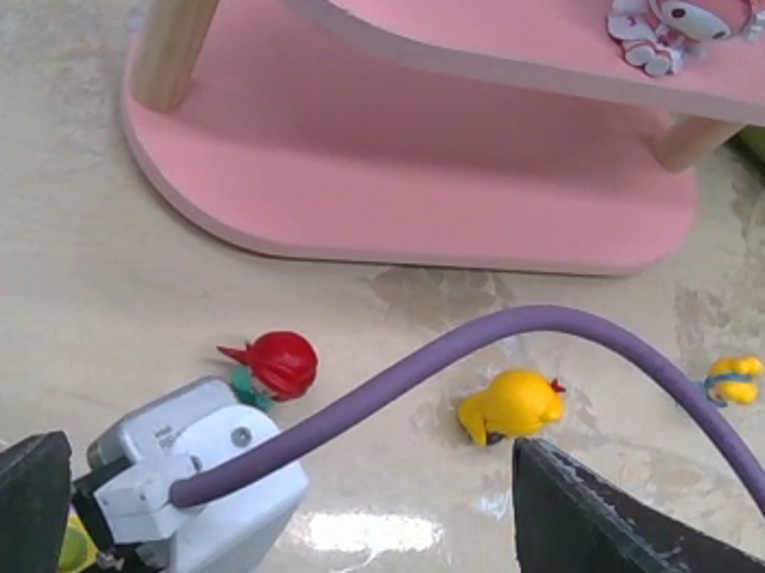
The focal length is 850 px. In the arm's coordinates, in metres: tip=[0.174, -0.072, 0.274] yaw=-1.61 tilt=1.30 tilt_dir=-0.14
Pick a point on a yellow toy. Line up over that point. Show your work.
Yellow toy: at (521, 401)
Where the gripper would land: (176, 552)
Offset right in the image ~ 0.196 m
Offset up in the image ~ 0.107 m
Image right, in the arm's axes = (cos(yaw), sin(yaw)) = (cos(-1.61), sin(-1.61)) = (-0.039, -0.999)
Image up, in the arm's axes = (-sin(yaw), cos(yaw)) = (0.999, -0.039)
Move = offset right * image right + offset up * image up = 0.196 * (-0.039, -0.999) + 0.107 * (0.999, -0.039) = (0.099, -0.200) m
Target = tip + move = (0.174, -0.072) + (0.099, -0.200) = (0.273, -0.272) m
Distance to move = sqrt(0.099**2 + (-0.200)**2) = 0.223 m
Already lined up (within 0.02 m)? 0.223 >= 0.02, so no
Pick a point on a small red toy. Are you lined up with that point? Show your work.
Small red toy: at (280, 362)
Where the gripper would land: (176, 552)
Offset right in the image ~ 0.067 m
Offset up in the image ~ 0.113 m
Image right, in the arm's axes = (cos(yaw), sin(yaw)) = (cos(-1.61), sin(-1.61)) = (-0.039, -0.999)
Image up, in the arm's axes = (-sin(yaw), cos(yaw)) = (0.999, -0.039)
Move = offset right * image right + offset up * image up = 0.067 * (-0.039, -0.999) + 0.113 * (0.999, -0.039) = (0.110, -0.071) m
Target = tip + move = (0.174, -0.072) + (0.110, -0.071) = (0.284, -0.143) m
Distance to move = sqrt(0.110**2 + (-0.071)**2) = 0.131 m
Lined up (within 0.02 m)? 0.131 >= 0.02, so no
